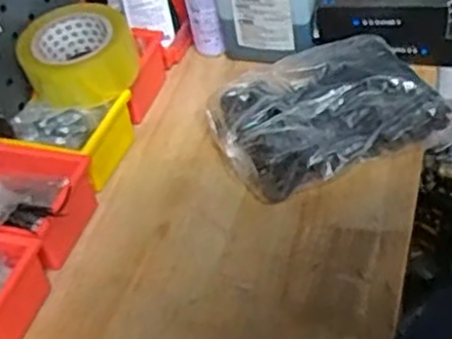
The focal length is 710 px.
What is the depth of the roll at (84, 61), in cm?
80.4
